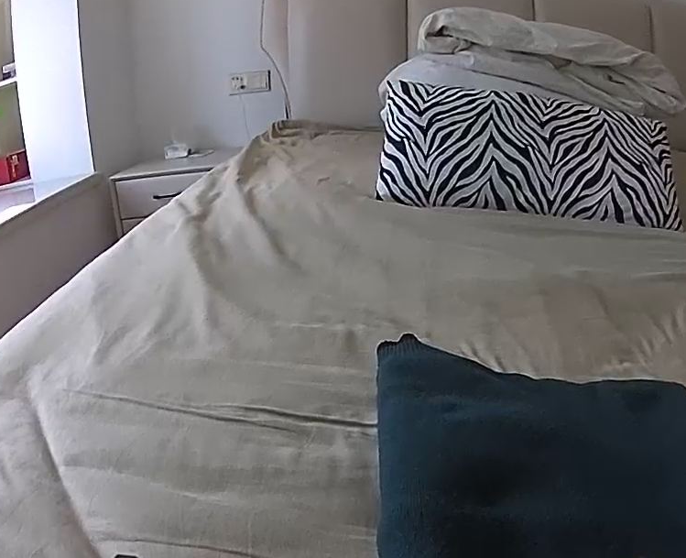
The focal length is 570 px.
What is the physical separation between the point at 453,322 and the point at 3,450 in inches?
17.66

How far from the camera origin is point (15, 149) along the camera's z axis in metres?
2.266

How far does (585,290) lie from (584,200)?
41.0 cm

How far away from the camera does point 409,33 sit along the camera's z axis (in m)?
1.921

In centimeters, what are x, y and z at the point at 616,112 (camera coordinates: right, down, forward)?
(56.9, -38.4, 107.8)

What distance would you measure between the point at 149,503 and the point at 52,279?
1667mm

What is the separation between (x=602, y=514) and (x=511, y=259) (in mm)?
570

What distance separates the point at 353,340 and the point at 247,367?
10.8 centimetres

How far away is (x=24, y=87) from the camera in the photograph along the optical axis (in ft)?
6.670

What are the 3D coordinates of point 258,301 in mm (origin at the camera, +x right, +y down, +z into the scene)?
(-96, 25, 640)

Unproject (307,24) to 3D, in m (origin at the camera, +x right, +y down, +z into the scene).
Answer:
(-0.145, -0.965, 1.966)

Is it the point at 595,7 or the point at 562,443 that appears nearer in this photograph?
the point at 562,443

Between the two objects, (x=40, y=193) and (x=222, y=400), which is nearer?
(x=222, y=400)

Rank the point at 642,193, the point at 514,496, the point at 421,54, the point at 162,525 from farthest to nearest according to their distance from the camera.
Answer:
1. the point at 421,54
2. the point at 642,193
3. the point at 162,525
4. the point at 514,496

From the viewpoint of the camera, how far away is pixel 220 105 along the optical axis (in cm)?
227.2

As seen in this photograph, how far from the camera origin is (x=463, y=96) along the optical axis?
1095mm

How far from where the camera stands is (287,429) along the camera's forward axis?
41.9 centimetres

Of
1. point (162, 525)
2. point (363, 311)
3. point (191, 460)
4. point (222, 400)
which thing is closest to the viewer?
point (162, 525)

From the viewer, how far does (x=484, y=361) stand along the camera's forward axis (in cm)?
50.3

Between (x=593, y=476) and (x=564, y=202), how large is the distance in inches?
34.07

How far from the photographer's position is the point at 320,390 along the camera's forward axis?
0.465 metres

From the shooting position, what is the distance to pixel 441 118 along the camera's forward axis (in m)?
1.083

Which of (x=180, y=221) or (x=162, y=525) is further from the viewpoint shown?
(x=180, y=221)
